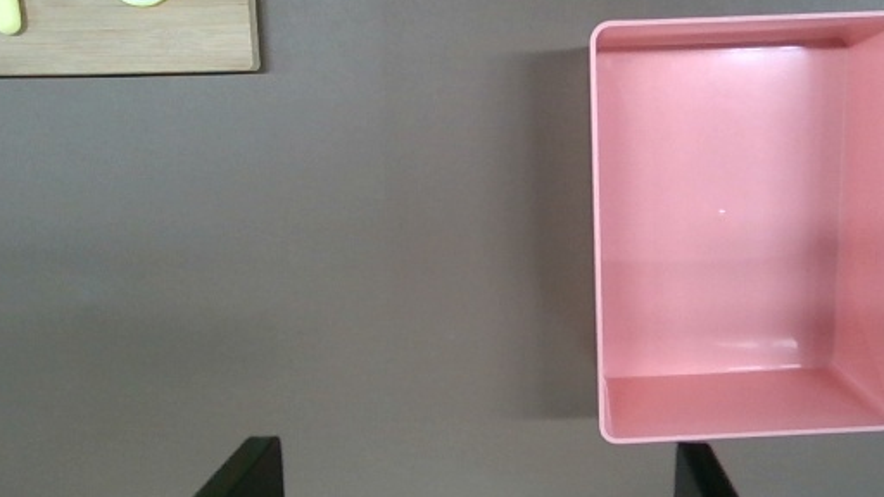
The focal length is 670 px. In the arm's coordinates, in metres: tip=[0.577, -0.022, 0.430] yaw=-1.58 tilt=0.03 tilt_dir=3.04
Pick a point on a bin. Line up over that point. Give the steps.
Bin: at (758, 19)
Going straight down, the gripper lands at: (513, 207)
Gap right in the image ≈ 0.178 m
Gap up in the image ≈ 0.146 m
Image right, in the arm's axes = (cos(yaw), sin(yaw)) = (cos(-1.58), sin(-1.58)) = (-0.009, -1.000)
Image up, in the arm's axes = (-sin(yaw), cos(yaw)) = (1.000, -0.009)
Move = gap right * image right + gap up * image up = 0.178 * (-0.009, -1.000) + 0.146 * (1.000, -0.009) = (0.144, -0.179) m
New position = tip + move = (0.577, -0.022) + (0.144, -0.179) = (0.721, -0.201) m
Distance to move = sqrt(0.144^2 + (-0.179)^2) = 0.230 m
Lined up already (within 0.02 m)? 0.230 >= 0.02, so no
